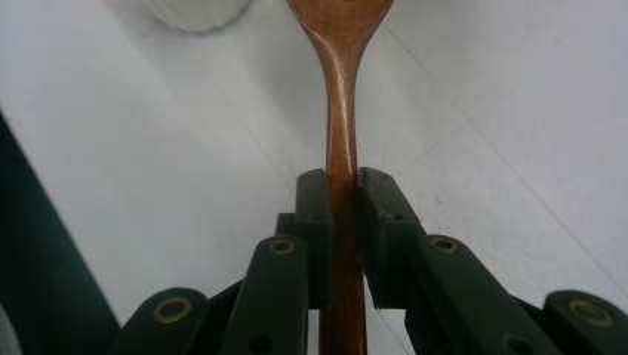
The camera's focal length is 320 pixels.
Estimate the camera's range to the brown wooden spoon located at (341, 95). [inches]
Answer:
4.1 in, roughly.
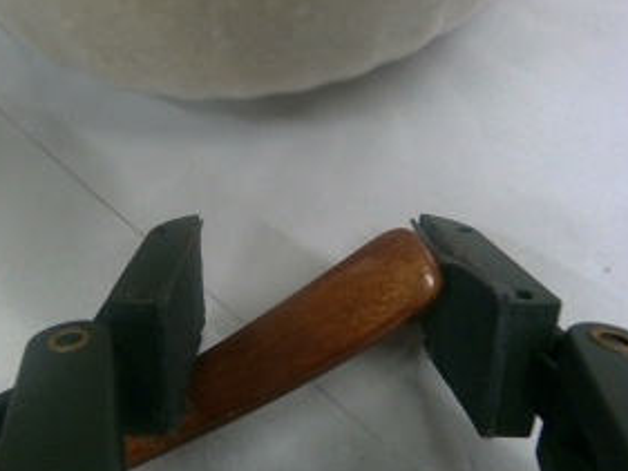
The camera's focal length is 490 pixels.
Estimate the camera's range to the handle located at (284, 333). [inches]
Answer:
3.2 in, roughly.
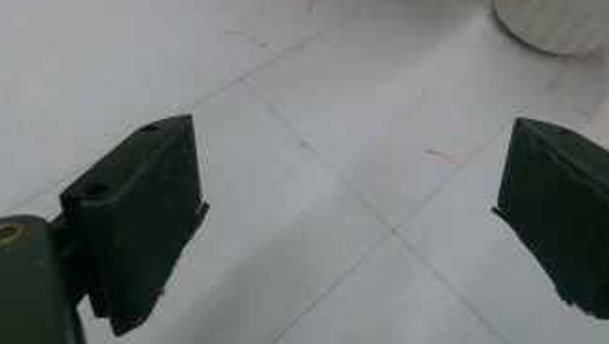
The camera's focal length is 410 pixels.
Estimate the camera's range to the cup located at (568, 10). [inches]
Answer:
7.0 in, roughly.
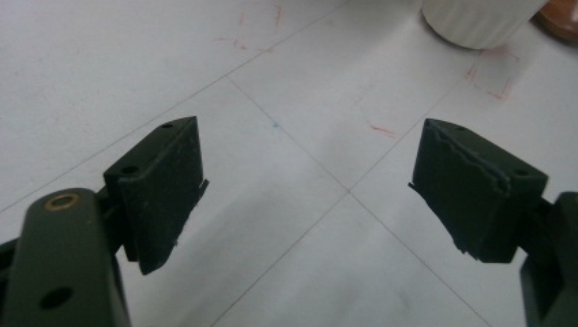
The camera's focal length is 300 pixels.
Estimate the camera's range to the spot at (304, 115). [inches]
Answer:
6.2 in, roughly.
